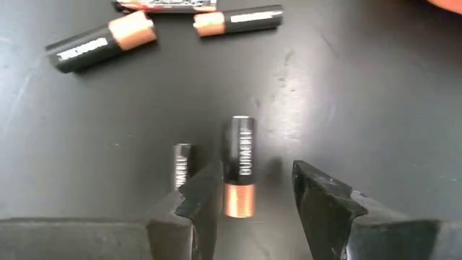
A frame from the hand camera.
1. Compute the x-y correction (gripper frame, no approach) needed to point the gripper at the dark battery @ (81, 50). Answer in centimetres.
8.0 centimetres to the left and 5.3 centimetres up
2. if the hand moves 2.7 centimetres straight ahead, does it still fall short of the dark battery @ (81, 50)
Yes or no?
no
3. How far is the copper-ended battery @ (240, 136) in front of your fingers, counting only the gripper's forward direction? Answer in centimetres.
0.7 centimetres
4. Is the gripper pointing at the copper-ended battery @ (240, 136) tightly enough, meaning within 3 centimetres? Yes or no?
yes
